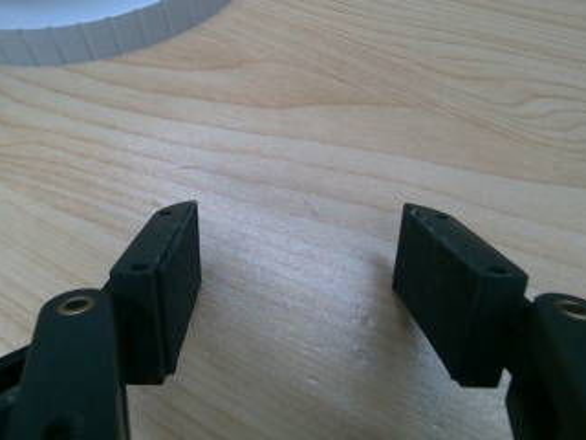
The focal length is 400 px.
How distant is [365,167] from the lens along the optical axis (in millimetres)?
128

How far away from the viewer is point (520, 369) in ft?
0.221

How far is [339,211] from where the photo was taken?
0.393 ft

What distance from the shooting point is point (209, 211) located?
117mm

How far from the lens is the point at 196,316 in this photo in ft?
0.334

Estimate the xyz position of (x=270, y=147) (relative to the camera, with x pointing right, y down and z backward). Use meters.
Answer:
(-0.008, -0.024, -0.130)

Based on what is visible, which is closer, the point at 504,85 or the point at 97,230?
the point at 97,230

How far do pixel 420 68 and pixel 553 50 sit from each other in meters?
0.056

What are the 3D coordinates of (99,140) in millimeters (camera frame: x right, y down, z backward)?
(-64, -26, -127)

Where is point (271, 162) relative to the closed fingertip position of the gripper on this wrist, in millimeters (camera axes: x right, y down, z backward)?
(-8, -25, -14)

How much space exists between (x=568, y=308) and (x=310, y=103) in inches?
3.92

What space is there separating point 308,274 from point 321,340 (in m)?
0.018

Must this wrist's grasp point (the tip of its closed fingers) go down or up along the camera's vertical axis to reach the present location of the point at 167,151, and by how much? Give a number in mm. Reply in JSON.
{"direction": "up", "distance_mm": 29}

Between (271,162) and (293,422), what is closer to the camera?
(293,422)

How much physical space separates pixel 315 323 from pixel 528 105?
4.38 inches

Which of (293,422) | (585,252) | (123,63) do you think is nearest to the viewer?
(293,422)

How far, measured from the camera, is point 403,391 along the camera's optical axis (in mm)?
97

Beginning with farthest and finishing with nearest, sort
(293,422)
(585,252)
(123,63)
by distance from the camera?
(123,63), (585,252), (293,422)

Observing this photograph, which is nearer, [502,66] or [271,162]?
[271,162]

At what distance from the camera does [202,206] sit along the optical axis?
0.118 meters

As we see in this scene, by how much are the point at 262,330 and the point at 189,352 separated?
0.019 m

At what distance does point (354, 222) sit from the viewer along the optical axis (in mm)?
118

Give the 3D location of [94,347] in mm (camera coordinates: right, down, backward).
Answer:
(-27, 17, -52)

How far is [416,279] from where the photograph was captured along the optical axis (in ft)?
0.286

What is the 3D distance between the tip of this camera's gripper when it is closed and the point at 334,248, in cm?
1.0

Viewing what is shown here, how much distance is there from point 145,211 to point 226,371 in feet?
0.169

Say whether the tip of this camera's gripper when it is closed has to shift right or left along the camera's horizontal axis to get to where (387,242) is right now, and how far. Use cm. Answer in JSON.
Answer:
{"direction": "right", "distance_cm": 2.6}
